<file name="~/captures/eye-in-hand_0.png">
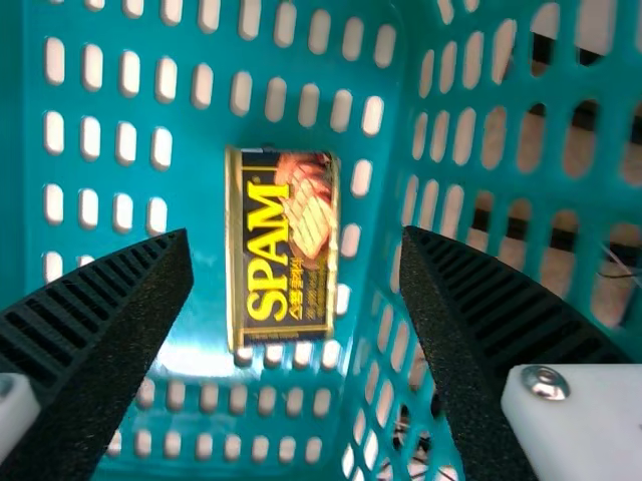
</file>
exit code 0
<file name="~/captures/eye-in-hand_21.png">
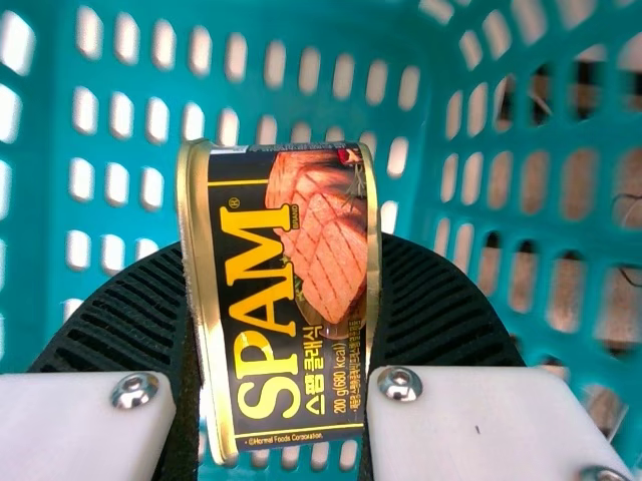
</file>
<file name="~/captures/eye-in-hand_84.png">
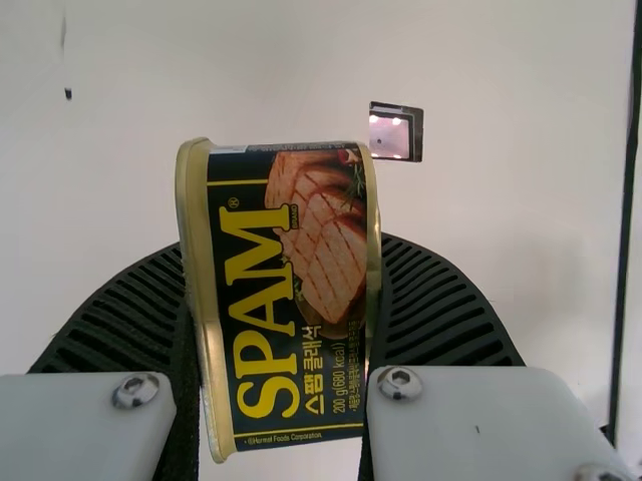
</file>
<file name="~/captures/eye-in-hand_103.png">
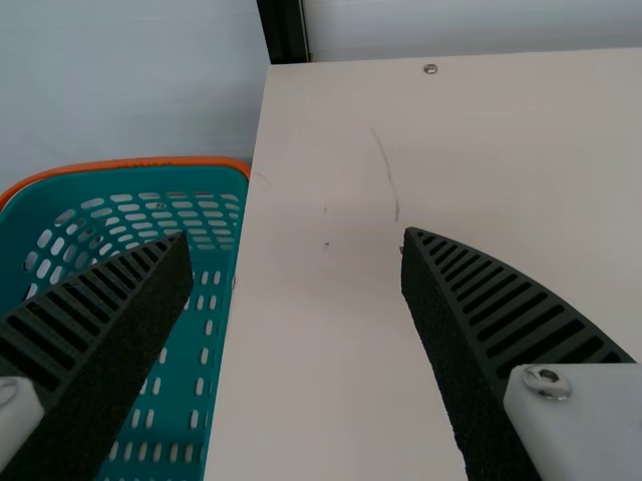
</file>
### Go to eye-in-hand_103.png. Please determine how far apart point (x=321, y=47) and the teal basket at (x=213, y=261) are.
31.7 cm

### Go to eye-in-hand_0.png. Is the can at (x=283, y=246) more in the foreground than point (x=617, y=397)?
no

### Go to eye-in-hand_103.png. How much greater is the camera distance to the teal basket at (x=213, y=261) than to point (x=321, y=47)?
11.6 cm

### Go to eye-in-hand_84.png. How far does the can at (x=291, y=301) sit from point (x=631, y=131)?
65.1 cm

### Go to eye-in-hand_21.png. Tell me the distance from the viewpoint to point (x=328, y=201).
9.7 cm

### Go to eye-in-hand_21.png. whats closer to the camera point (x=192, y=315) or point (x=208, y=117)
point (x=192, y=315)

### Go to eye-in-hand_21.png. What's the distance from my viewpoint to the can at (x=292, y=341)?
10.1 cm

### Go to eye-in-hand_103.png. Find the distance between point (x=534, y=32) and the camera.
42.1 cm

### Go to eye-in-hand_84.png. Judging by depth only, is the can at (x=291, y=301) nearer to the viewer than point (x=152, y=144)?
yes

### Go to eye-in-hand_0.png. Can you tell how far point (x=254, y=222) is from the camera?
16.2 cm

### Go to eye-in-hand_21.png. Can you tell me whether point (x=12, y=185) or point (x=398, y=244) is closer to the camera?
point (x=398, y=244)

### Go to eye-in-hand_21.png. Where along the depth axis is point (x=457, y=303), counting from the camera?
9.5 cm

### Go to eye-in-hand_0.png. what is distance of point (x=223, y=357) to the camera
23.0 cm

